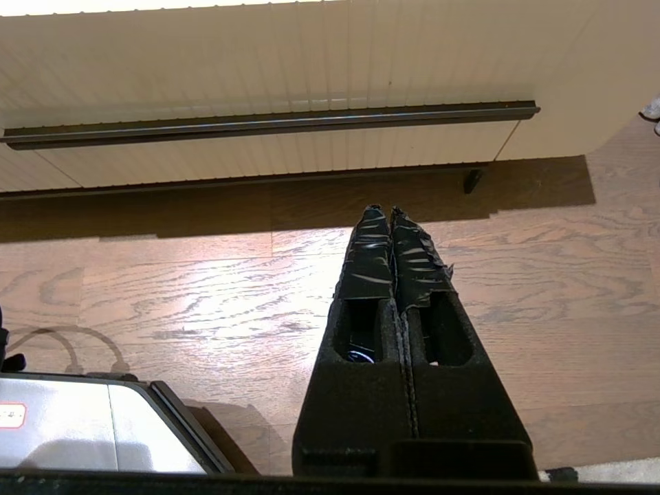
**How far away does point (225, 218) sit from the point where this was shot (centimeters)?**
76.8 centimeters

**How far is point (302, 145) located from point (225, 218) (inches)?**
10.3 inches

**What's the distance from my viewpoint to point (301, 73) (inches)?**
16.8 inches

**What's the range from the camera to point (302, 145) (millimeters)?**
565 millimeters

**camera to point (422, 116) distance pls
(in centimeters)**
48.9 centimeters

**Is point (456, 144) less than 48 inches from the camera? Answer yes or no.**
yes

